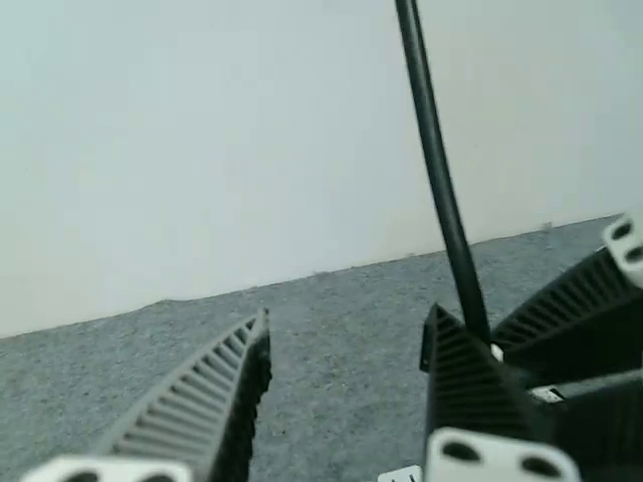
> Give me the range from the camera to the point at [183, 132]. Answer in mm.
435 millimeters
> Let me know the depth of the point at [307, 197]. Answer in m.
0.499 meters
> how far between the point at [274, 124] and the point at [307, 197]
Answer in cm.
8.9 centimeters
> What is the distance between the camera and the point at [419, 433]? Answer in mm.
332 millimeters
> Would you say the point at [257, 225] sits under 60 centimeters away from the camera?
yes
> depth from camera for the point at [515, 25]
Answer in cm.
47.1 centimeters
